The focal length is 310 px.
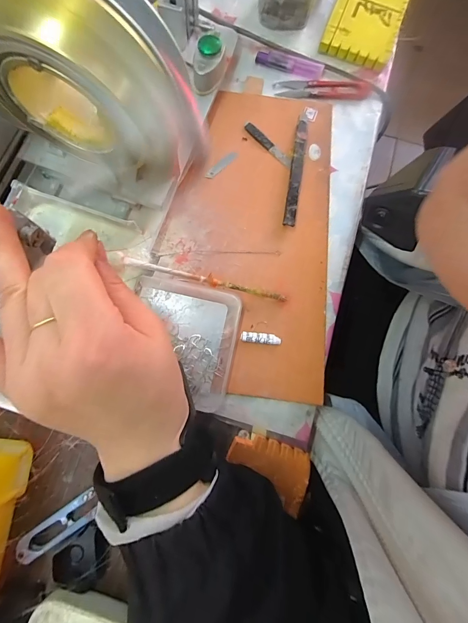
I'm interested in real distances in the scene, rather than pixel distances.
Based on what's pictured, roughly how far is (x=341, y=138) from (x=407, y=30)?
1.42 metres

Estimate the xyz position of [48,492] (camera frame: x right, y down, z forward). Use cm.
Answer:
(-15.9, 15.2, 27.2)

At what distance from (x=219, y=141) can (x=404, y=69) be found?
132.9cm

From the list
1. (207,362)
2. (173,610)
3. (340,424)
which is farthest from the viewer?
(340,424)

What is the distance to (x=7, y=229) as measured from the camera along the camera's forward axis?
0.462 ft

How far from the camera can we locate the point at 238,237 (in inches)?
12.23

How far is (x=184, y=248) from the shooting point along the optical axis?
30.3 centimetres

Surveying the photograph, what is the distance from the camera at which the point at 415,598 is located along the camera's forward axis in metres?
0.20

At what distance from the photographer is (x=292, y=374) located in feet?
0.97

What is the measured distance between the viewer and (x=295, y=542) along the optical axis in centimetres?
21.6

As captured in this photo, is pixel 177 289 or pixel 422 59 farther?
pixel 422 59

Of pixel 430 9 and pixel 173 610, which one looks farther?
pixel 430 9

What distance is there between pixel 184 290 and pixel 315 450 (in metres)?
0.21

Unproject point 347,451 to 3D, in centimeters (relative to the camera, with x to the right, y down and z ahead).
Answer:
(9.7, 12.0, 29.6)

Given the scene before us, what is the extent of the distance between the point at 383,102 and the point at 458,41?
1.43 m

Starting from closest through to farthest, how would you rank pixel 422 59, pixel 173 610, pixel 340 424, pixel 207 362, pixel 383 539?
1. pixel 173 610
2. pixel 383 539
3. pixel 207 362
4. pixel 340 424
5. pixel 422 59

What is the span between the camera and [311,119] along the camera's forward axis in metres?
0.34

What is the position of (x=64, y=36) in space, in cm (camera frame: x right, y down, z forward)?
(-7.8, -12.6, 12.4)

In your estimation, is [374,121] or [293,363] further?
[374,121]

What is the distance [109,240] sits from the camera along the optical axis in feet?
0.91

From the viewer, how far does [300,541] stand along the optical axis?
0.22m

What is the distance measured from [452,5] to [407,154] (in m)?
0.76

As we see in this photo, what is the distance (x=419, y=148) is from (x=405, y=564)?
1297 mm
